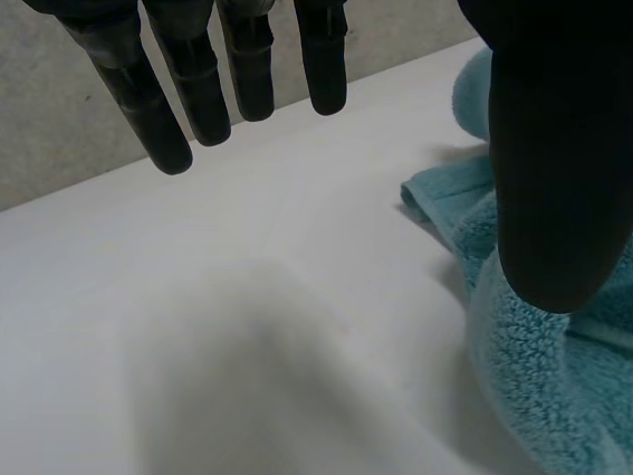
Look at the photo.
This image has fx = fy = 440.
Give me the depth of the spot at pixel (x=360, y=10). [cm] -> I'd say 72.1 centimeters.
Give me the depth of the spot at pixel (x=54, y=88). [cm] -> I'd say 56.5 centimeters.
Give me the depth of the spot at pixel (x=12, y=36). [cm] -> I'd say 52.9 centimeters.
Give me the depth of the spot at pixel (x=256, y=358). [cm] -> I'd say 31.6 centimeters.
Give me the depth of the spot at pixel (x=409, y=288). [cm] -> I'd say 34.8 centimeters.
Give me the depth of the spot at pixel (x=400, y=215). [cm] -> I'd say 43.4 centimeters.
